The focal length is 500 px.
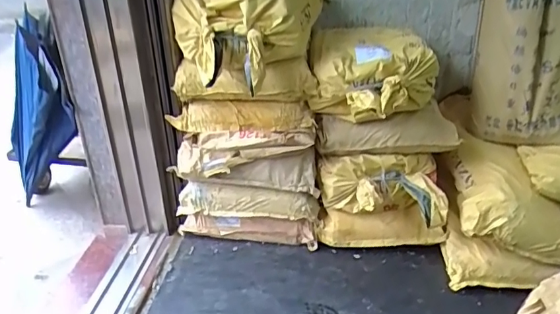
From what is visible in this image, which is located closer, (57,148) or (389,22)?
(389,22)

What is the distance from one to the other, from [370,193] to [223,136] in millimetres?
478

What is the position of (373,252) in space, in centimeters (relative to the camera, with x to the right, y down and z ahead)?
(31.7, 32.6, 168.7)

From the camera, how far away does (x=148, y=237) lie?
181.3 centimetres

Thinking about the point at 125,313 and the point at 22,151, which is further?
the point at 22,151

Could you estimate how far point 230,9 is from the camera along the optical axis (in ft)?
4.282

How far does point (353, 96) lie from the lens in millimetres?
1386

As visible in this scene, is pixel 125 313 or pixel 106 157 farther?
pixel 106 157

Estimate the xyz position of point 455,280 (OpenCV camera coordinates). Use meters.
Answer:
(0.540, 0.380, 1.526)

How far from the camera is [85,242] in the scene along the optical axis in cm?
201.2

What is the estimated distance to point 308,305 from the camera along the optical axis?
1.491m

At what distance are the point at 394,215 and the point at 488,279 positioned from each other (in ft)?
1.109

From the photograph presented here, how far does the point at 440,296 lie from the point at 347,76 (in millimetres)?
718

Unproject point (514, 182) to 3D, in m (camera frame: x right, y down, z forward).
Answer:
(0.692, 0.075, 1.467)

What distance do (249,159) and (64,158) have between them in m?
1.160

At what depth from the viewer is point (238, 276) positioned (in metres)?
1.621

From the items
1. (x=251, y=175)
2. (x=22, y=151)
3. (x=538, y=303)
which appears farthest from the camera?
(x=22, y=151)

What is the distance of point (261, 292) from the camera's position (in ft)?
5.087

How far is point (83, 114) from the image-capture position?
6.083 ft

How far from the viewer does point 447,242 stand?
1.616 m

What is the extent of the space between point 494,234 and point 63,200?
188.9 centimetres

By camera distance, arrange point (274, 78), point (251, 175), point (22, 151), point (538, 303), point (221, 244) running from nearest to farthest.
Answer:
point (538, 303) < point (274, 78) < point (251, 175) < point (221, 244) < point (22, 151)

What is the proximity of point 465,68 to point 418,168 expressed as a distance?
608mm
